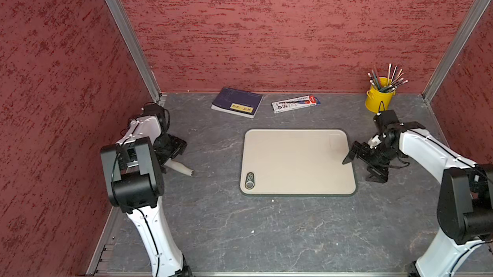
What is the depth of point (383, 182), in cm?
84.5
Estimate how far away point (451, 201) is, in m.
0.498
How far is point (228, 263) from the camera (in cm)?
81.1
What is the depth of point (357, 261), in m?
0.816
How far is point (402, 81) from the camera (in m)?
1.067
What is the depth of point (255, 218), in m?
0.894
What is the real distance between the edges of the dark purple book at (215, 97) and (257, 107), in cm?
18.9
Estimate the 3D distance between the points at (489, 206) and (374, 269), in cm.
42.3
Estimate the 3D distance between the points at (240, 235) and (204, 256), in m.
0.115
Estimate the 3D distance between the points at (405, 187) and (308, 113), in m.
0.449
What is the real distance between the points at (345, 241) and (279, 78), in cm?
67.7
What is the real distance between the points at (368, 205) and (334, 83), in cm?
53.4
